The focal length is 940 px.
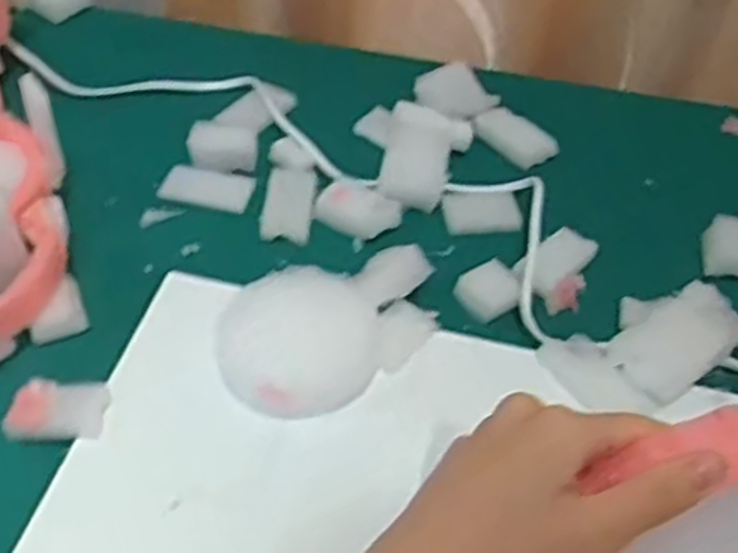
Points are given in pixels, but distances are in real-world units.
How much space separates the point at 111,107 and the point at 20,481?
0.296m

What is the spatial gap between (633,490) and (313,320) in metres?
0.218

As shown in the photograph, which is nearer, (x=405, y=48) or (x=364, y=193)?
(x=364, y=193)

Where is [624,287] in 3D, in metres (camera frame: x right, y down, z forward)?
(0.145, 0.006, 0.535)

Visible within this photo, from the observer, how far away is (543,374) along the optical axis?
482mm

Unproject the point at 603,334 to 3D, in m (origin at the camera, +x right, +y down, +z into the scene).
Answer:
(0.130, 0.032, 0.522)

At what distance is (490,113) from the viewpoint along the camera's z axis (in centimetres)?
62.4

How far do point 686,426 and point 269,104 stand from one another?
1.282 feet

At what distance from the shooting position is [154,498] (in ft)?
1.367

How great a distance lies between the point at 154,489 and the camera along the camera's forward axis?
41.9 centimetres

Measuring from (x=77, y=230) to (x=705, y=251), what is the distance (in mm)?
370

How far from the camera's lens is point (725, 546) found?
1.153 feet

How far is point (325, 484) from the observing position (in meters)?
0.431

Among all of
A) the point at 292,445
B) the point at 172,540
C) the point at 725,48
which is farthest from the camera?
the point at 725,48

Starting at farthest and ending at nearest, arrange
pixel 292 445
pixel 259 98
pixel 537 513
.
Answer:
1. pixel 259 98
2. pixel 292 445
3. pixel 537 513

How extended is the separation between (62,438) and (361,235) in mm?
207

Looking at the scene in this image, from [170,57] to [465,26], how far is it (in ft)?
0.702

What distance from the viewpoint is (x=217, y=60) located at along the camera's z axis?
67.1cm

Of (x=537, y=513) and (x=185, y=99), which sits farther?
(x=185, y=99)

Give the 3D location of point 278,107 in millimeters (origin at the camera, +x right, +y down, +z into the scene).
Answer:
(-61, -114, 629)

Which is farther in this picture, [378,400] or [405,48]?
[405,48]

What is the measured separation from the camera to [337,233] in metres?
0.557

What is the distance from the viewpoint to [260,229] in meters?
0.556
